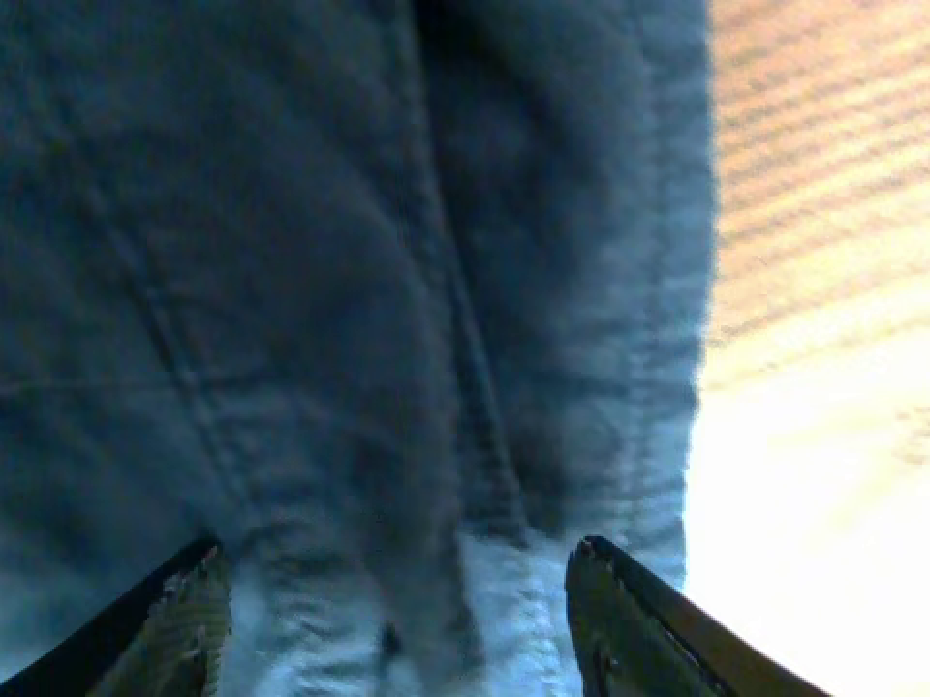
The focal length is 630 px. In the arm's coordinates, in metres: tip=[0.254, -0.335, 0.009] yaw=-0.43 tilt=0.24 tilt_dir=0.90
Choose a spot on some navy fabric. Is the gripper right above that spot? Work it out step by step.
Navy fabric: at (243, 264)
Where the gripper would land: (391, 544)
Offset right in the picture ~ -0.022 m
Offset up in the picture ~ 0.045 m
Picture right, in the arm's axes = (cos(yaw), sin(yaw)) = (cos(-0.43), sin(-0.43)) = (0.909, -0.417)
Picture up, in the arm's axes = (-sin(yaw), cos(yaw)) = (0.417, 0.909)
Move = offset right * picture right + offset up * picture up = -0.022 * (0.909, -0.417) + 0.045 * (0.417, 0.909) = (-0.001, 0.050) m
Target = tip + move = (0.254, -0.335) + (-0.001, 0.050) = (0.253, -0.285) m
Distance to move = sqrt((-0.001)**2 + 0.050**2) = 0.050 m
Lined up (within 0.02 m)? 0.050 >= 0.02, so no
